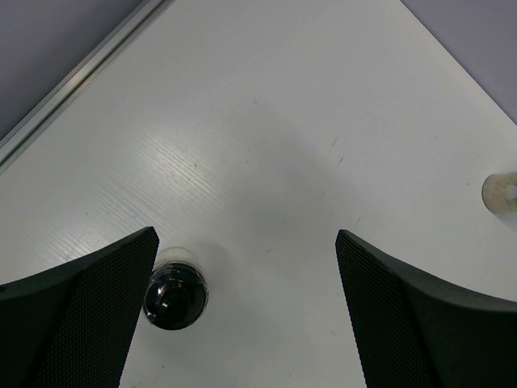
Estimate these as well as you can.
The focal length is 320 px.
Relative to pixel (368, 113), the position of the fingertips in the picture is lower.
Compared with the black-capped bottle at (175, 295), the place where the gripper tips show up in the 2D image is higher.
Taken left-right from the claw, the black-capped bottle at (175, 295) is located 2 inches left.
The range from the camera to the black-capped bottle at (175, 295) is 10 inches.
